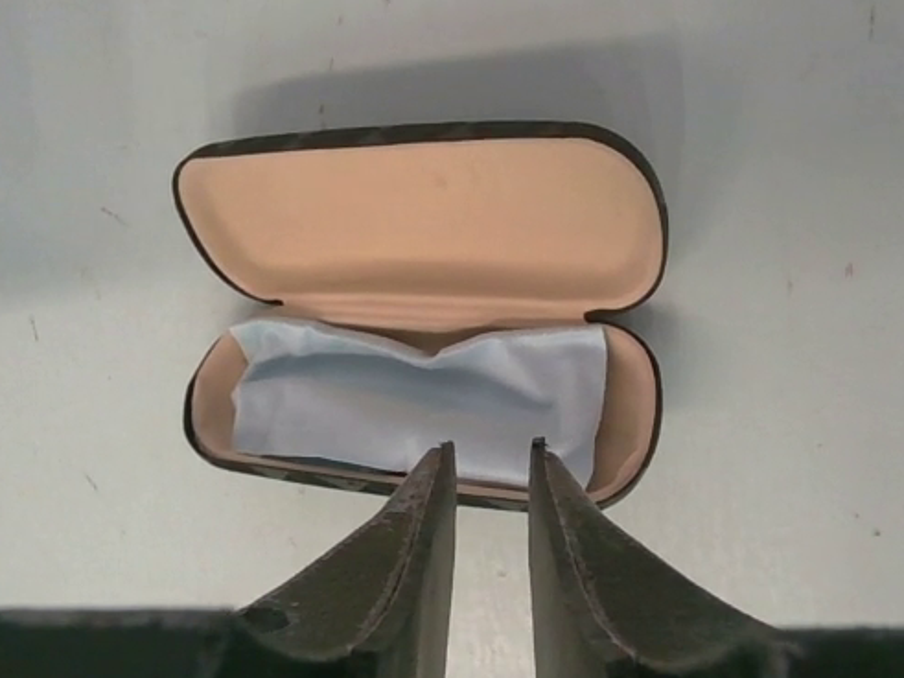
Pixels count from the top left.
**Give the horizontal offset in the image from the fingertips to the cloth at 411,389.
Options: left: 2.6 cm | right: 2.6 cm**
left: 2.6 cm

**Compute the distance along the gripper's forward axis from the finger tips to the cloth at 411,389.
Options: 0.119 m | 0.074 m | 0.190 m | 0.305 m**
0.074 m

